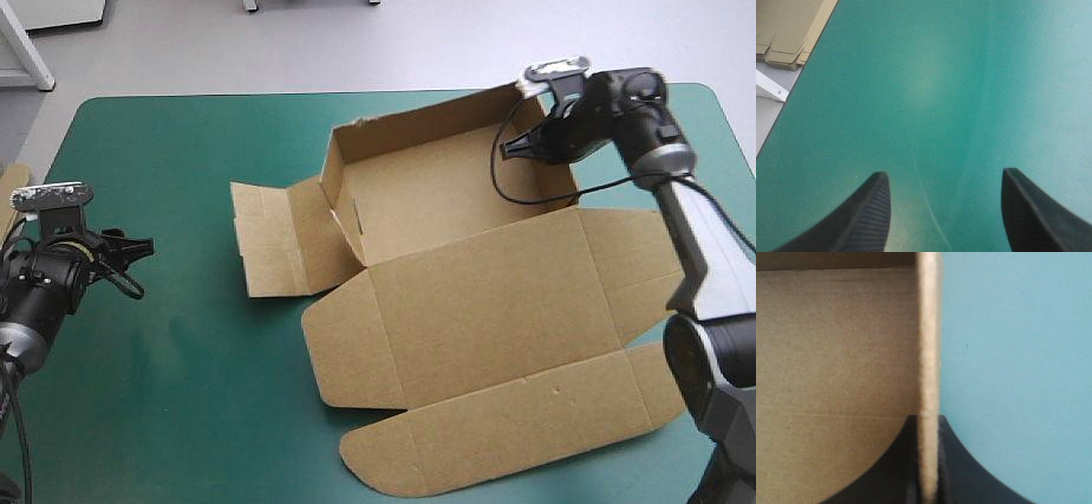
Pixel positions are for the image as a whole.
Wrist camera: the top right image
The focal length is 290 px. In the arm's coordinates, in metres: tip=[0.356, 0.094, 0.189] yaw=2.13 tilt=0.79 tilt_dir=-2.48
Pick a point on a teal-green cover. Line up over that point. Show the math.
Teal-green cover: at (1003, 76)
Where the gripper would land: (962, 215)
Gap right in the image ≈ 0.045 m
Gap up in the image ≈ 0.118 m
Image right, in the arm's axes = (cos(yaw), sin(yaw)) = (cos(2.13), sin(2.13)) = (-0.531, 0.848)
Image up, in the arm's axes = (-sin(yaw), cos(yaw)) = (-0.848, -0.531)
Move = gap right × image right + gap up × image up = 0.045 × (-0.531, 0.848) + 0.118 × (-0.848, -0.531) = (-0.124, -0.024) m
New position = tip + move = (0.356, 0.094) + (-0.124, -0.024) = (0.232, 0.070) m
Distance to move = √((-0.124)² + (-0.024)²) = 0.126 m
Lined up already (within 0.02 m)? 0.126 ≥ 0.02, so no
